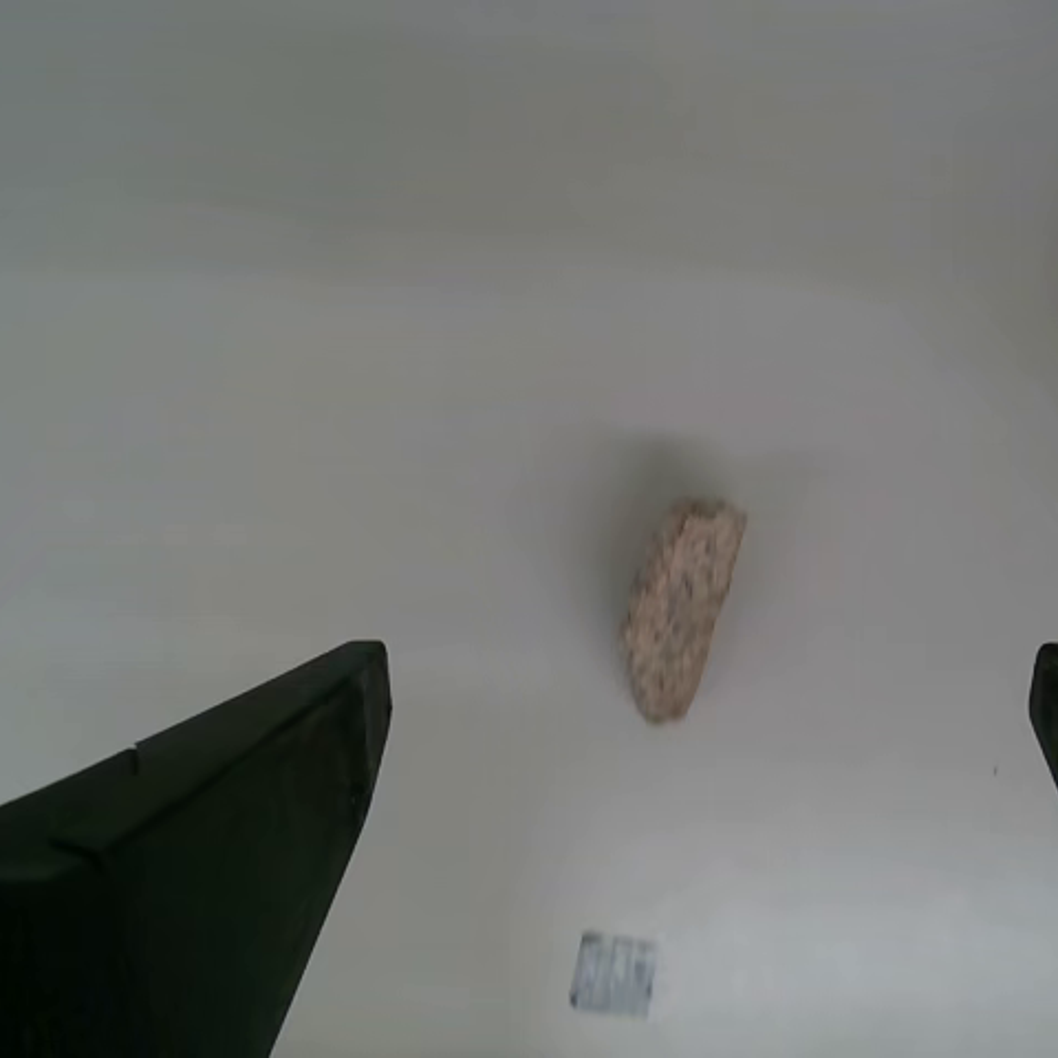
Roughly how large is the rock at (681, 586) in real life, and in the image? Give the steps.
Real size: about 6.3 cm
Edge pixels: (643, 712), (707, 501)
Size in pixels = sqrt((707 - 643)^2 + (712 - 501)^2) = 220 px
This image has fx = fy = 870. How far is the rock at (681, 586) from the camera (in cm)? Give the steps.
Depth = focal length * real size / size in pixels = 870 * 6.3 / 220 = 24.9 cm
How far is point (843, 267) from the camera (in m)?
0.267
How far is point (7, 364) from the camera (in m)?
0.255
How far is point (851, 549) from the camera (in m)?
0.271
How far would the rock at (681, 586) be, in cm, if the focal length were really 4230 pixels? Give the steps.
Depth = focal length * real size / size in pixels = 4230 * 6.3 / 220 = 121.1 cm
